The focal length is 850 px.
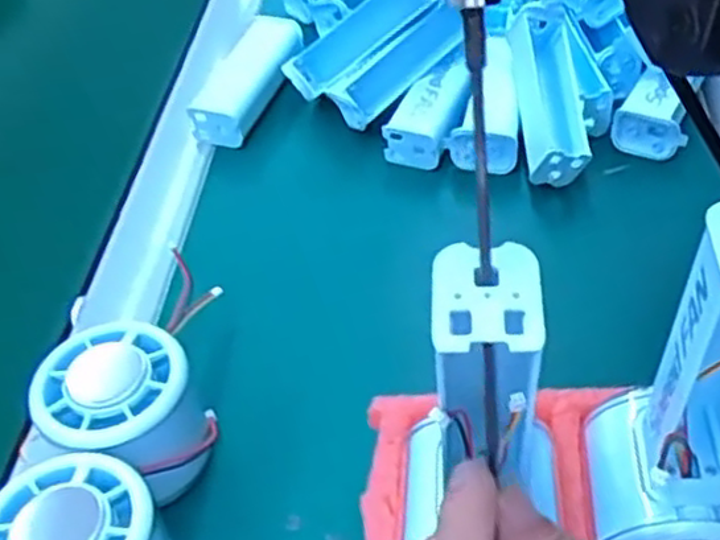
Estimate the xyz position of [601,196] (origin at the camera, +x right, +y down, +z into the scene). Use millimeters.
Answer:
(136, -42, 469)

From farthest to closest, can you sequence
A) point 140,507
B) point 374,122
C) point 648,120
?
point 374,122
point 648,120
point 140,507

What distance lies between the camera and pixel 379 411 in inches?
12.83

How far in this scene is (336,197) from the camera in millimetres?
498

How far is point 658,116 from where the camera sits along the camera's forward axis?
0.47m

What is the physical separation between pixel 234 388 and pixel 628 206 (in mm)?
238

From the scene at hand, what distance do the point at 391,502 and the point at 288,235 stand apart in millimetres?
214

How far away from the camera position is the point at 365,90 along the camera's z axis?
1.645 feet

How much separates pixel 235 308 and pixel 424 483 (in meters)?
0.18

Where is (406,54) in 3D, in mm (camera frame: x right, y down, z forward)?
(27, -127, 499)

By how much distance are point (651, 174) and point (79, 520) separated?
341mm

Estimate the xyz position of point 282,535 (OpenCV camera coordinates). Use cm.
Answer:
(-3.0, 10.5, 34.1)

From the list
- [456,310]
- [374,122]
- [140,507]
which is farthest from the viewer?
[374,122]

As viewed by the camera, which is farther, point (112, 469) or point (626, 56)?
point (626, 56)

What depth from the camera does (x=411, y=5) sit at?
49.4cm

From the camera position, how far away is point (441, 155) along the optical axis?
0.48 metres

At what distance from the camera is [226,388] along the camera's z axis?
1.289ft

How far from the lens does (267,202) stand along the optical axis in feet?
1.62

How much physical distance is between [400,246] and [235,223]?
0.09 m

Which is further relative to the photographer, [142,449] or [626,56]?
[626,56]

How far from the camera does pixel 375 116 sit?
1.662 feet

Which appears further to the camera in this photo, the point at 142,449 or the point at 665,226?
the point at 665,226

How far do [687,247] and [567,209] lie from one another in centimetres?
7.5
